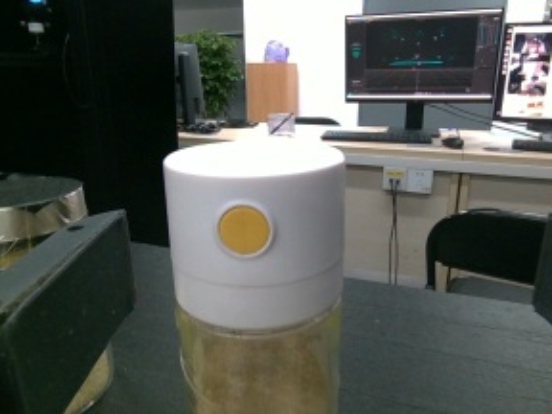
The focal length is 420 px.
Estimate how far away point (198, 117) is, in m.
2.136
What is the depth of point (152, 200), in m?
1.443
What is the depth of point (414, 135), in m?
1.677
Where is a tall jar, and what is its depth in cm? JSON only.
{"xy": [253, 192], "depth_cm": 11.2}
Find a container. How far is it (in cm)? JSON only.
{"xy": [2, 213], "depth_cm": 16.0}
